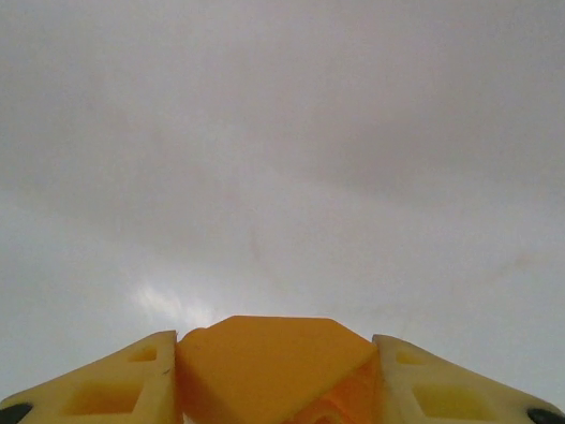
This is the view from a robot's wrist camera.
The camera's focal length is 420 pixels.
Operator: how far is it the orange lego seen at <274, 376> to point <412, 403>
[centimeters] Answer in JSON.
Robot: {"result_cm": 2.4}
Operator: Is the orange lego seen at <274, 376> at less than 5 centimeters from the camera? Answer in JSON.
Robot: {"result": false}
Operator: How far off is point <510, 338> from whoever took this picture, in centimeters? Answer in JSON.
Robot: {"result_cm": 17.0}
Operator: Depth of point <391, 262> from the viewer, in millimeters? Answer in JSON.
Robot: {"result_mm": 176}
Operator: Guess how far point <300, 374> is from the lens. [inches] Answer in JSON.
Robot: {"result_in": 3.0}
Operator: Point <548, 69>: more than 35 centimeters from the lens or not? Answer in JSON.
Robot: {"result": false}
